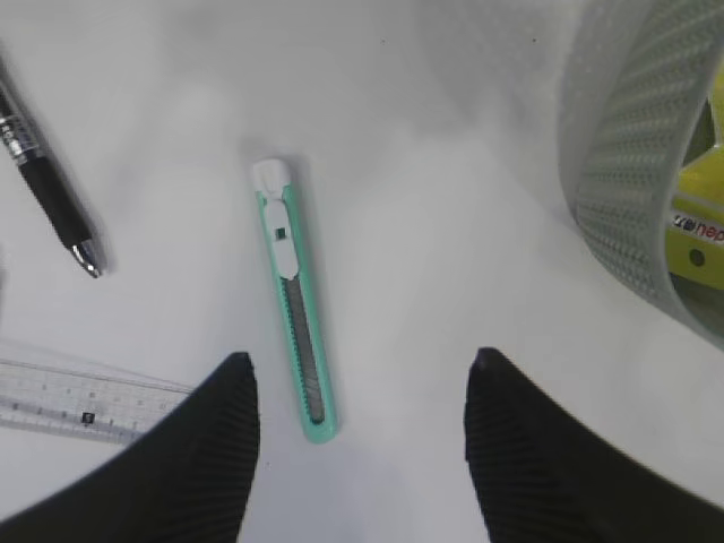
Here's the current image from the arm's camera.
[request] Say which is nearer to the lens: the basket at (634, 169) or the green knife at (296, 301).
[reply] basket
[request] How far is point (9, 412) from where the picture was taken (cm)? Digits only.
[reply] 24.6
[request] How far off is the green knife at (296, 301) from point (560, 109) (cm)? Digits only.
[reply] 14.3
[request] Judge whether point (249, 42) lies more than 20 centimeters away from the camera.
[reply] yes
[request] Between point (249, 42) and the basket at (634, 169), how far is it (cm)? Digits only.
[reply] 15.9
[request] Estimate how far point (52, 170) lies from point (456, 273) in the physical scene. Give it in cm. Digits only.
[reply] 17.8
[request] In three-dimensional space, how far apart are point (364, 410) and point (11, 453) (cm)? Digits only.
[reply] 16.0
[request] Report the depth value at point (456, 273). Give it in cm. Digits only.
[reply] 25.1
